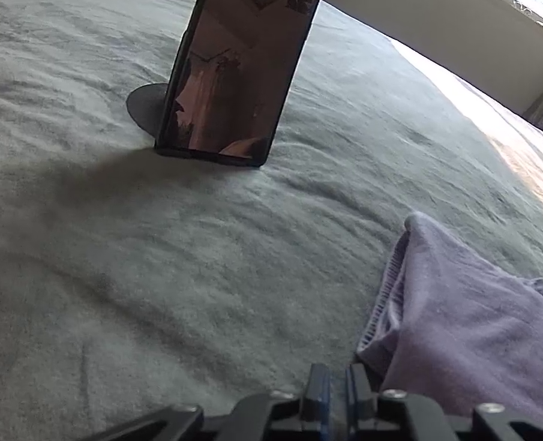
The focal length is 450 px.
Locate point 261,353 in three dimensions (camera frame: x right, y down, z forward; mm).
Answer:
(-4, 49, 162)

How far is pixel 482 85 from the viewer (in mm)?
2351

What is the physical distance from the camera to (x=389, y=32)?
2.417 metres

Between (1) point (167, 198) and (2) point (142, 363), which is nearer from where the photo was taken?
(2) point (142, 363)

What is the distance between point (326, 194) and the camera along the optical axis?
28.9 cm

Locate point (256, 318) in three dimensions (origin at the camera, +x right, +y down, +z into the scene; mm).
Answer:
(-6, 39, 177)

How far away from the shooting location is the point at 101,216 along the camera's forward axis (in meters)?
0.188

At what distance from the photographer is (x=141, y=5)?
20.41 inches

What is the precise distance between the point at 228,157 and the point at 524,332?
204mm

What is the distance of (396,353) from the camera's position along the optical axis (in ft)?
0.536

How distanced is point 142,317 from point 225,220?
0.082 metres

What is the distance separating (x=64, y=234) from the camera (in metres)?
0.168

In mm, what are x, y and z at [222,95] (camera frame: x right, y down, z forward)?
(-30, -76, 263)

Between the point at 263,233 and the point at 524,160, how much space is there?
0.718 meters

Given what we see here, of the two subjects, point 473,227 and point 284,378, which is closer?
point 284,378

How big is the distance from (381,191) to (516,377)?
0.580ft

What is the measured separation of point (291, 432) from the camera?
0.092 metres

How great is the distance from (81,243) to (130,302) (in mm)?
35

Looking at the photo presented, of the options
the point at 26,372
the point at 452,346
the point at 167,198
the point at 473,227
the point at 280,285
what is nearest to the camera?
the point at 26,372

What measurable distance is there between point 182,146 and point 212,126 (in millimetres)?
22

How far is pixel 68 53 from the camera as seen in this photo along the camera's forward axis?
0.319 meters

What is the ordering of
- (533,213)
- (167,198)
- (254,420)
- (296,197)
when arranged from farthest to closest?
(533,213), (296,197), (167,198), (254,420)

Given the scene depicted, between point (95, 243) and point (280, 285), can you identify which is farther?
point (280, 285)
